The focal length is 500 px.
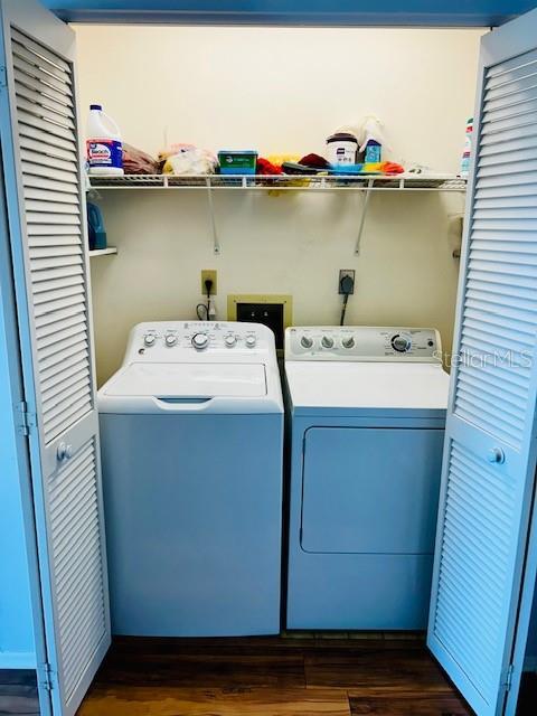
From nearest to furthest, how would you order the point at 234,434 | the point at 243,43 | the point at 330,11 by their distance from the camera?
the point at 330,11 → the point at 234,434 → the point at 243,43

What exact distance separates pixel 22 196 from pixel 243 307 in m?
1.29

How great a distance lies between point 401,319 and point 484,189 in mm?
1039

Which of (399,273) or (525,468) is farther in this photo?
(399,273)

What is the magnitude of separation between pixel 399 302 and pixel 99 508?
1.57 metres

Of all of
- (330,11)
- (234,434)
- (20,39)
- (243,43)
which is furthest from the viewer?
(243,43)

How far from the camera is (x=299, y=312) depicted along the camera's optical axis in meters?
2.34

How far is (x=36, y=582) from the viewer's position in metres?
1.29

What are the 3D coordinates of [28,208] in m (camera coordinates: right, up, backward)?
(-0.55, 0.34, -1.14)

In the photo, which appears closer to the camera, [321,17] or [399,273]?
[321,17]

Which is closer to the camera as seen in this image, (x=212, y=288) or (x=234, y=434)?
(x=234, y=434)

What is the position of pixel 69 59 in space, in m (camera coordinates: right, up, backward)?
(-0.52, 0.78, -1.31)

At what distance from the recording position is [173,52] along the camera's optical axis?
82.9 inches

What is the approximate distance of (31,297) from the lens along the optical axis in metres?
1.16

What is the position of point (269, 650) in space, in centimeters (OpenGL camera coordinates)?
(0, -104, -178)

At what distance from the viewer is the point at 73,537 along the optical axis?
1427 millimetres

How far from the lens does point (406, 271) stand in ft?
7.60

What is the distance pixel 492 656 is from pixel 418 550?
0.40 metres

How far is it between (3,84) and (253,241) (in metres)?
1.32

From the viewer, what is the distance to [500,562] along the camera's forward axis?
4.43 feet

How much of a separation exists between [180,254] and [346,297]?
0.79 meters

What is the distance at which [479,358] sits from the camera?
55.8 inches

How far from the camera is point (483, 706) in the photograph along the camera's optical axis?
1442 mm
